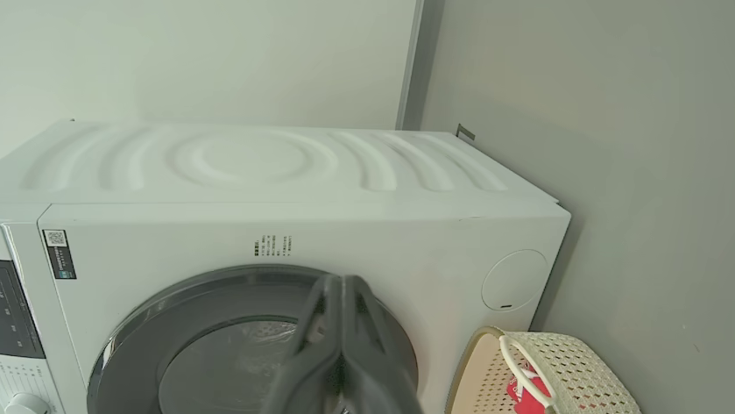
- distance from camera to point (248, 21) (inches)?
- 37.9 inches
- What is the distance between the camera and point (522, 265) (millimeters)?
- 597 millimeters
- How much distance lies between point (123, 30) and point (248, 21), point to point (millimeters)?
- 255 millimeters
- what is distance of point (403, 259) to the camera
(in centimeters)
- 53.7 centimeters
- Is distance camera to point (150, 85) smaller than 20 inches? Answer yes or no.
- No
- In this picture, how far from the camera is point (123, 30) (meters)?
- 0.906 meters
